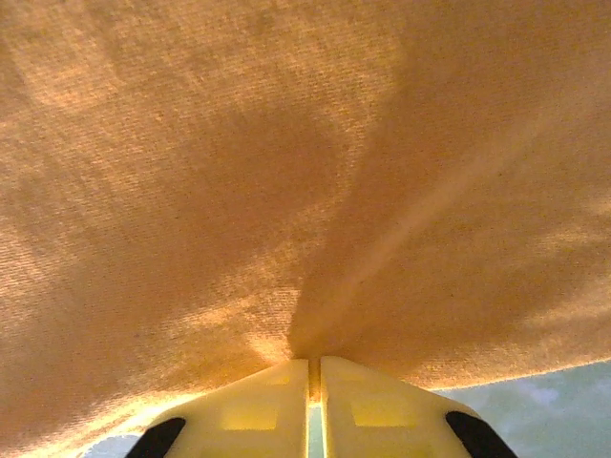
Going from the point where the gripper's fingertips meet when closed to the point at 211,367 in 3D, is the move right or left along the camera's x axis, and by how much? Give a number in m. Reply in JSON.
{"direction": "left", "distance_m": 0.025}

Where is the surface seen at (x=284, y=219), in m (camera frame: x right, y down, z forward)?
(-0.005, -0.002, 0.080)

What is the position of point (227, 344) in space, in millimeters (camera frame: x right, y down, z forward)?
(-19, 27, 88)

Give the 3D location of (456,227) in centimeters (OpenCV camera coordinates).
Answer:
(3.3, 0.0, 8.2)

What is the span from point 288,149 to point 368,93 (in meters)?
0.02

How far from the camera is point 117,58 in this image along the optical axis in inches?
2.63

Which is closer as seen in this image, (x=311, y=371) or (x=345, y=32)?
(x=345, y=32)

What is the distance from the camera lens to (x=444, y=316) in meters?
0.09

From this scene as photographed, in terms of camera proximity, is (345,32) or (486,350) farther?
(486,350)

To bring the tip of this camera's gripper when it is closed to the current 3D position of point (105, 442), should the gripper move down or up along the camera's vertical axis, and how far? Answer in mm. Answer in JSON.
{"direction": "down", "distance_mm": 24}

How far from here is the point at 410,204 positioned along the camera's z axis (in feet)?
0.26

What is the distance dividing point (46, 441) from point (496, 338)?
11.4 cm

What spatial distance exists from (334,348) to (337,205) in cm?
3.6

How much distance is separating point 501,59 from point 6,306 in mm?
115

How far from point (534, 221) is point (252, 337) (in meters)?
0.07

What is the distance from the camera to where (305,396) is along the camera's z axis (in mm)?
72

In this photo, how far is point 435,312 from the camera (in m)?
0.09

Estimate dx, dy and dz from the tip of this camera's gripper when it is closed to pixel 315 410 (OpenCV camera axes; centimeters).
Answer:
(0.0, 1.3, 0.9)

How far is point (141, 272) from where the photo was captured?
8.2 cm

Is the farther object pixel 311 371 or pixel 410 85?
pixel 311 371

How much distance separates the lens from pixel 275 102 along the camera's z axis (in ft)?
0.23

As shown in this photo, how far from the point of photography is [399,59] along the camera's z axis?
68 millimetres

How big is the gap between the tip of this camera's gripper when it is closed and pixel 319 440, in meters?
0.03

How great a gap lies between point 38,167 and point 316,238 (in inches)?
2.28

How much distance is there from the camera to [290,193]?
0.08m
